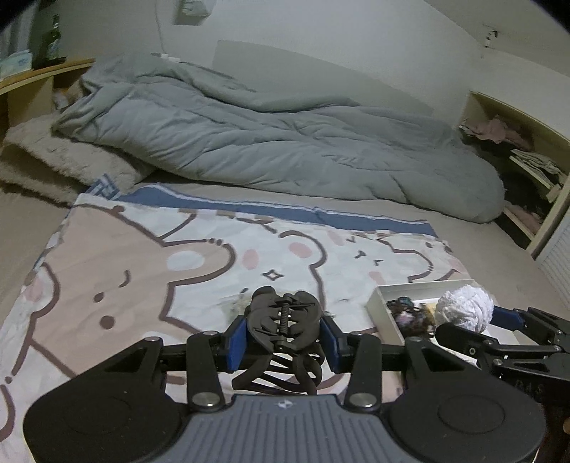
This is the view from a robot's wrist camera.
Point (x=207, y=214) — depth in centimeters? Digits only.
51.6
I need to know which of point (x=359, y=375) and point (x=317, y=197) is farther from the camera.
point (x=317, y=197)
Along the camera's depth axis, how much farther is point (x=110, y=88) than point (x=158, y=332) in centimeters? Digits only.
9.4
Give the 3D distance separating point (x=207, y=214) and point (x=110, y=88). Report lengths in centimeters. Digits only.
40.8
